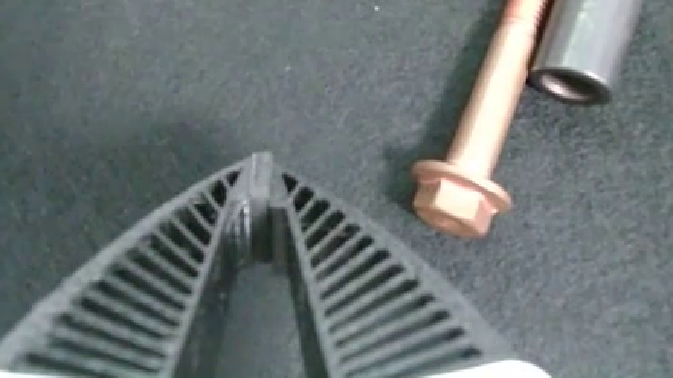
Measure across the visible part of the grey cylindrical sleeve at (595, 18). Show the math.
Real size: about 1.7 cm
Edges: (552, 3), (633, 31)
Size in pixels = sqrt((633 - 552)^2 + (31 - 3)^2) = 86 px
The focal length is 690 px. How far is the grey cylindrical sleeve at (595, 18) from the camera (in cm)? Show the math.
Depth = focal length * real size / size in pixels = 690 * 1.7 / 86 = 13.6 cm
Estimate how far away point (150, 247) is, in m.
0.103
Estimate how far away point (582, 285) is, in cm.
14.1
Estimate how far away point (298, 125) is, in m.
0.157
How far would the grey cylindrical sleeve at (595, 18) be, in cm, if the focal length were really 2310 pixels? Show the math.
Depth = focal length * real size / size in pixels = 2310 * 1.7 / 86 = 45.7 cm
